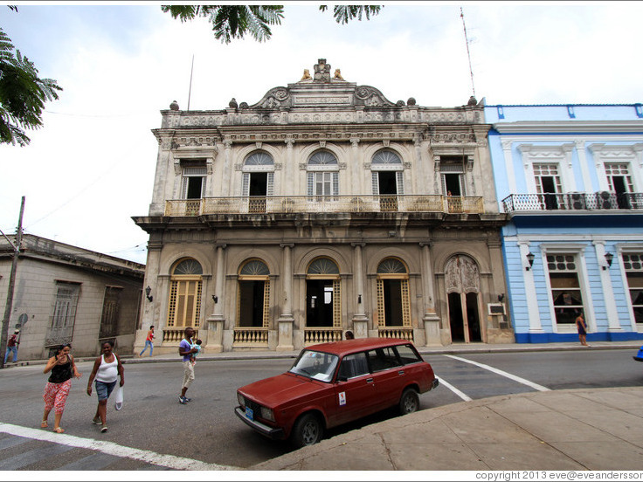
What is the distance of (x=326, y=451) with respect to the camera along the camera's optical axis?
4.08 meters

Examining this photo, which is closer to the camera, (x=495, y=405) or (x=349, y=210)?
(x=495, y=405)

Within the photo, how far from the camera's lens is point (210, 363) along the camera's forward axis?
1299 cm

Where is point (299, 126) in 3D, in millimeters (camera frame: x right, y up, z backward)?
(-1253, 6422, -18036)

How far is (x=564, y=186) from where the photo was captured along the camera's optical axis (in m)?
17.6

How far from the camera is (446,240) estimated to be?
17.0m

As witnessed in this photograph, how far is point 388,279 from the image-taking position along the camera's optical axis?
1670 centimetres

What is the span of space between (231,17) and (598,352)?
16859 mm

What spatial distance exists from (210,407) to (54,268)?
53.0 feet

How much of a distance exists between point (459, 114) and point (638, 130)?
9.55 metres

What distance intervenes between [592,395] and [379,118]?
1583 cm

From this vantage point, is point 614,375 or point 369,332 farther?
point 369,332

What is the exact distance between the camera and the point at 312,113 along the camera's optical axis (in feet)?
61.0

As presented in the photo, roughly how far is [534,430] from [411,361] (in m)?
2.35

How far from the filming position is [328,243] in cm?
1664

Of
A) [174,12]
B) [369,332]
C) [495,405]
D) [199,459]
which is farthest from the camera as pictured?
[369,332]

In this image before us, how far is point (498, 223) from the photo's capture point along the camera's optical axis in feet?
55.6

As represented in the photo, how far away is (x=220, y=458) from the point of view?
15.2 feet

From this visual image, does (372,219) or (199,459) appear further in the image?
(372,219)

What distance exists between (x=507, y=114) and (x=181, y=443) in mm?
21549

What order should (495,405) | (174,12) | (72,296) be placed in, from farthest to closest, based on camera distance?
1. (72,296)
2. (495,405)
3. (174,12)

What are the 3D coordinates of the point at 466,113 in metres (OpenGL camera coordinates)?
(8.35, 7.40, -18.74)

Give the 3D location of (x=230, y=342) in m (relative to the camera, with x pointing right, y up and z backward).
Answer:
(-4.45, -4.94, -15.67)
